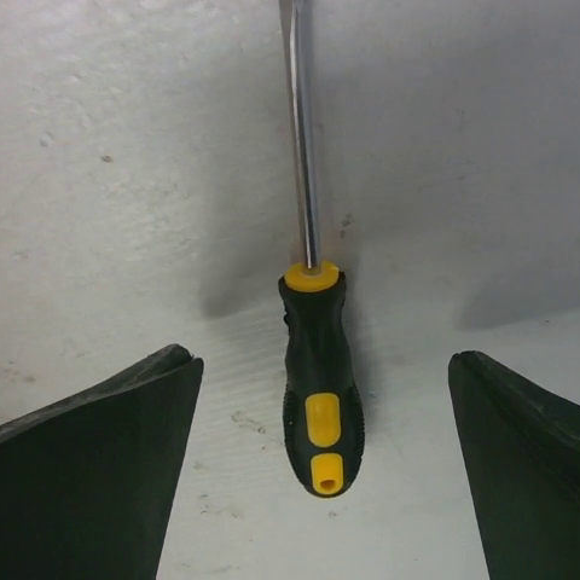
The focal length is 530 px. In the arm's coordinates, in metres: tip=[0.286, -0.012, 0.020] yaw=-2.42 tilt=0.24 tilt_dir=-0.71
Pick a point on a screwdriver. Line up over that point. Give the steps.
Screwdriver: at (323, 413)
Going straight down, the gripper lands at: (321, 353)
Gap right in the image ~ 0.000 m
Gap up in the image ~ -0.018 m
Image right, in the arm's axes = (cos(yaw), sin(yaw)) = (cos(-2.42), sin(-2.42)) = (-0.751, -0.661)
Image up, in the arm's axes = (-sin(yaw), cos(yaw)) = (0.661, -0.751)
Move = gap right * image right + gap up * image up = 0.000 * (-0.751, -0.661) + (-0.018) * (0.661, -0.751) = (-0.012, 0.014) m
Goal = tip + move = (0.286, -0.012) + (-0.012, 0.014) = (0.274, 0.002) m
Length of the move = sqrt((-0.012)**2 + 0.014**2) = 0.018 m
Lined up before the move (within 0.02 m)? 0.018 < 0.02, so yes
